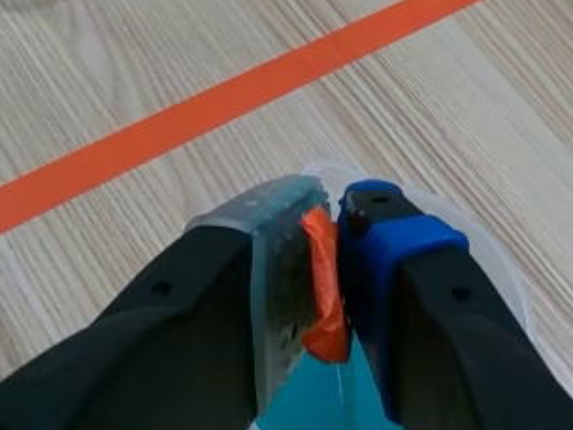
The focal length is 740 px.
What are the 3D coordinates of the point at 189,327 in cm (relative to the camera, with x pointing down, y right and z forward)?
(1.3, -1.1, 8.8)

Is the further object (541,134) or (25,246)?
(541,134)

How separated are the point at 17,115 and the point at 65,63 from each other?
0.03 metres

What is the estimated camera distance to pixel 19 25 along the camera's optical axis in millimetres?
360

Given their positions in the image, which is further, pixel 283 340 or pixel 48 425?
pixel 283 340

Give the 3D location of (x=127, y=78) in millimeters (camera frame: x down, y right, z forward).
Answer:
(-63, -71, 350)

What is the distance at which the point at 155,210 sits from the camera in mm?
322

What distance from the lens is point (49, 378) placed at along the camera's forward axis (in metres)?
0.08

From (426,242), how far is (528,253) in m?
0.23

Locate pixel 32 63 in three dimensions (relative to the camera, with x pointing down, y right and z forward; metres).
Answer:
(-0.069, -0.113, 0.351)

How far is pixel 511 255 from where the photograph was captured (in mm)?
317

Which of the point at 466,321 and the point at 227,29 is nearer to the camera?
the point at 466,321

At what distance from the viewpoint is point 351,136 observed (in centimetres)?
34.0

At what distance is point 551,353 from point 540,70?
5.80 inches

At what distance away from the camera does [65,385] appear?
7.4 cm

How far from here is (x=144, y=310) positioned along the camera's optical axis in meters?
0.09

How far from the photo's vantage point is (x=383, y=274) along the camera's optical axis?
10.1 cm

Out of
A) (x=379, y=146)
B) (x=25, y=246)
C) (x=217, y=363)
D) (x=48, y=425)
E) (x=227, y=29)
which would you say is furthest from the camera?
(x=227, y=29)

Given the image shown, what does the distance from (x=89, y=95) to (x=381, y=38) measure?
0.460 feet

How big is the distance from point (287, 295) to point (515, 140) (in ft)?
0.84

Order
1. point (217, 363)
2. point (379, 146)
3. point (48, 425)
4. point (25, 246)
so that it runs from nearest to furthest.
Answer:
point (48, 425)
point (217, 363)
point (25, 246)
point (379, 146)

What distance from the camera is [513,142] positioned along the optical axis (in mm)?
342

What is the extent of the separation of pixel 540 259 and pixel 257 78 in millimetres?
155
